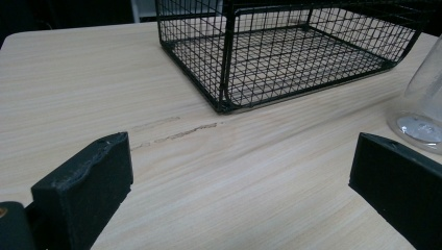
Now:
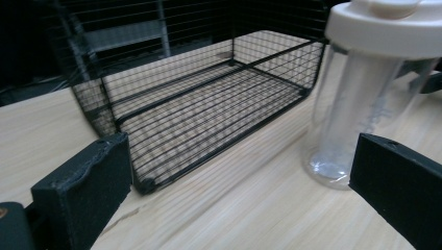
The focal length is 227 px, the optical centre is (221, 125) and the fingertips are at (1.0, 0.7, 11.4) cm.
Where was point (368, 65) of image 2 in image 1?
out of view
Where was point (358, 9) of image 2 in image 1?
out of view
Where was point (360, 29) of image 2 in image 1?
out of view
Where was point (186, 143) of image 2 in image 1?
[264, 79]
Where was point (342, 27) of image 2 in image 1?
out of view
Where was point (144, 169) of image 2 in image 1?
[223, 91]
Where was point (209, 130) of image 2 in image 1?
[286, 74]
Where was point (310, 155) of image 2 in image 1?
[396, 117]
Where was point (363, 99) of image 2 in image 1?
out of view
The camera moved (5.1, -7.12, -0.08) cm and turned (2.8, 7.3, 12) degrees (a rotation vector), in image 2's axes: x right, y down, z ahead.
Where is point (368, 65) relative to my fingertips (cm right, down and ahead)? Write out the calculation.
Same point in image 1: out of view, so can't triangulate
Estimated depth: about 15.9 cm
Right of the camera = (x - centre x) * depth / focal length = (368 - 221) * 15.9 / 227 = 10.3 cm
Down from the camera = (y - centre y) * depth / focal length = (65 - 125) * 15.9 / 227 = -4.2 cm
Offset = (right, down, depth) - fingertips = (10.3, -4.2, 15.9) - (1.0, 0.7, 11.4) = (9.3, -4.9, 4.5) cm
Between the fingers? no
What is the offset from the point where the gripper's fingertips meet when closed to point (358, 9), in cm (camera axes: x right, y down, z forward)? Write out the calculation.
Same point in image 1: out of view, so can't triangulate
Estimated depth: about 15.5 cm
Right of the camera: about 9.5 cm
Down from the camera: about -8.0 cm
Offset = (right, down, depth) - fingertips = (9.5, -8.0, 15.5) - (1.0, 0.7, 11.4) = (8.5, -8.7, 4.1) cm
Between the fingers? no
